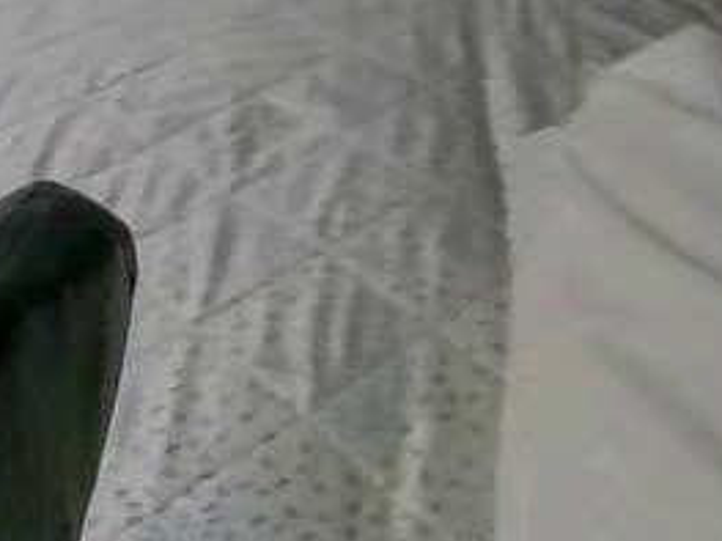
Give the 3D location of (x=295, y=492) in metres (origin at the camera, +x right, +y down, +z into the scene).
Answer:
(-0.031, 0.108, 0.558)

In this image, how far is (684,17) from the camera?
847 mm

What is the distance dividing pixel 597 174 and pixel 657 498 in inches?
7.91

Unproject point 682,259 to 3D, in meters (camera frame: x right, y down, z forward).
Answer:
(0.129, -0.005, 0.443)

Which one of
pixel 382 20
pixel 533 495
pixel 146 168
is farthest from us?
pixel 382 20

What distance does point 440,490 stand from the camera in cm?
55.2

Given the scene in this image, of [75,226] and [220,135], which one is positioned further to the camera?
[220,135]

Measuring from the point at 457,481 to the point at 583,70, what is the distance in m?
0.378

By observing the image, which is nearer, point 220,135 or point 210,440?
point 210,440

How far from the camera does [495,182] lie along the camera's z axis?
2.377 feet

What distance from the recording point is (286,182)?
29.39 inches

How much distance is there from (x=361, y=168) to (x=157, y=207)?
5.39 inches

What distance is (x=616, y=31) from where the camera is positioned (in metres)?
0.844

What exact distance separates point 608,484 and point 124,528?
10.43 inches

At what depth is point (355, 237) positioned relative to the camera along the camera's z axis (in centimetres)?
69.8

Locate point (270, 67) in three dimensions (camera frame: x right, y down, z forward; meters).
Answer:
(-0.069, -0.157, 0.859)

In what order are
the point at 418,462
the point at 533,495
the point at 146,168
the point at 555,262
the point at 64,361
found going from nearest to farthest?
1. the point at 64,361
2. the point at 533,495
3. the point at 555,262
4. the point at 418,462
5. the point at 146,168

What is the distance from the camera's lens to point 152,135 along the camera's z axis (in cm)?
80.4

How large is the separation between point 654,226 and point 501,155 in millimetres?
287

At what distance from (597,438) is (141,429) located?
0.922ft

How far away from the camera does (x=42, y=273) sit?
0.270 feet

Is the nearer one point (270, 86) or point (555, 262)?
point (555, 262)

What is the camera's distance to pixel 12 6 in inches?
38.49
